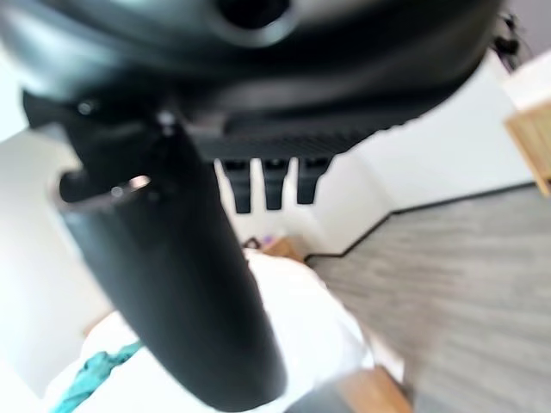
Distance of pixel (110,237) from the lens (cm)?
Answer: 6.2 cm
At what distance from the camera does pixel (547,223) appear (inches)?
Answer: 44.1 in
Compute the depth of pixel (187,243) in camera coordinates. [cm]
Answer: 7.1 cm
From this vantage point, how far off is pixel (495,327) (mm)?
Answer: 873 mm
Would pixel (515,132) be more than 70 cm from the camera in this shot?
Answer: Yes
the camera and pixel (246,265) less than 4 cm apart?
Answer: No
